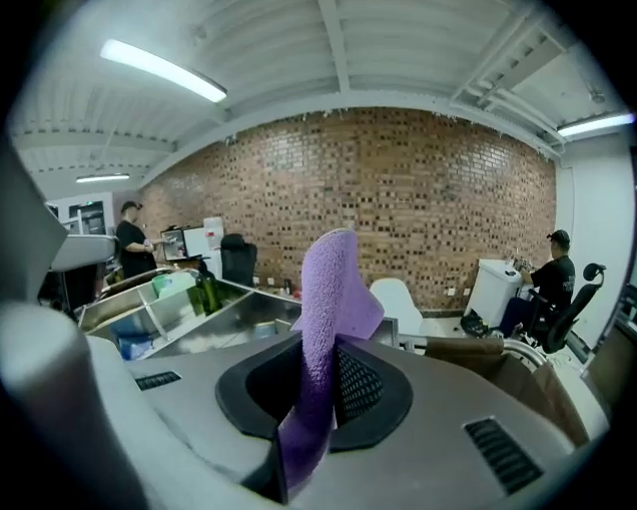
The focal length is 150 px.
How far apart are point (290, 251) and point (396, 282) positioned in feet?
5.682

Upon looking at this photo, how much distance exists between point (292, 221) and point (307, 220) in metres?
0.256

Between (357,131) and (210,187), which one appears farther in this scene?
(210,187)

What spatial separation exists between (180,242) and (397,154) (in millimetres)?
4122

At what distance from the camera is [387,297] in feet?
6.030

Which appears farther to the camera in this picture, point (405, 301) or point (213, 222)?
point (213, 222)

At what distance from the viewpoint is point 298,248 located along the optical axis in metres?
2.484

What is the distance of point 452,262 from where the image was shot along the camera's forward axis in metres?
2.001

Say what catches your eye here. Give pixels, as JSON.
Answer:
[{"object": "purple towel", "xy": [324, 320]}]

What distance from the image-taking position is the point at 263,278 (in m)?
2.788

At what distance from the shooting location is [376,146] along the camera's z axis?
1.867 m

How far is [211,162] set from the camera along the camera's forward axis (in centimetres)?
249.0

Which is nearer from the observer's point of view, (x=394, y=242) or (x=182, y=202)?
(x=394, y=242)

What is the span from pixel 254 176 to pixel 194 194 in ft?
5.783

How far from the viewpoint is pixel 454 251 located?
195.8 cm

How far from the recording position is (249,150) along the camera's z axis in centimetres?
227.5

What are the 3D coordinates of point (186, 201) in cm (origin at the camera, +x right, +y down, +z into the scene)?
(-317.9, -133.0, 286.9)

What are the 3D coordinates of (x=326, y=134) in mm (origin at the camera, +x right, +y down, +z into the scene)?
(126, -1826, 1972)
